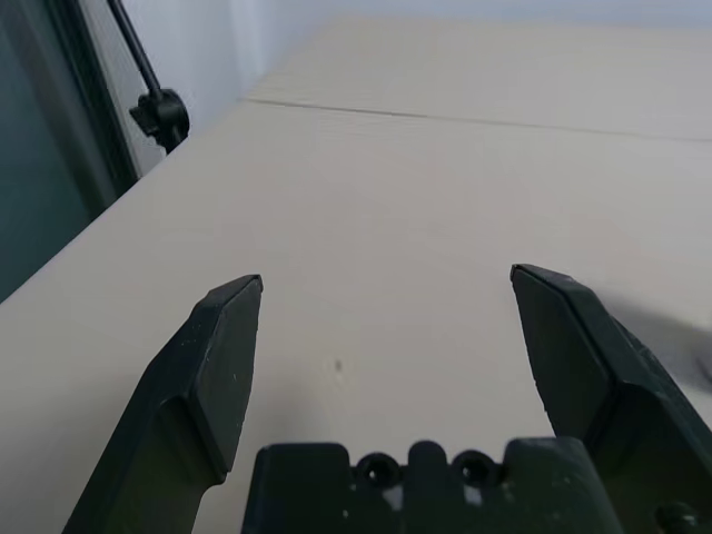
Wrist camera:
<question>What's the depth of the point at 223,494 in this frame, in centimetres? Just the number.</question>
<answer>18.8</answer>
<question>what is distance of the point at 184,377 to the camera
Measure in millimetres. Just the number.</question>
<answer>79</answer>
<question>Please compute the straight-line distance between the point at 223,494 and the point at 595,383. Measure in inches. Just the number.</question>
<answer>6.5</answer>
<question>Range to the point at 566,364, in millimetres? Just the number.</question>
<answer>94</answer>
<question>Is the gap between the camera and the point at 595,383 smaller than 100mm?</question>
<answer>yep</answer>
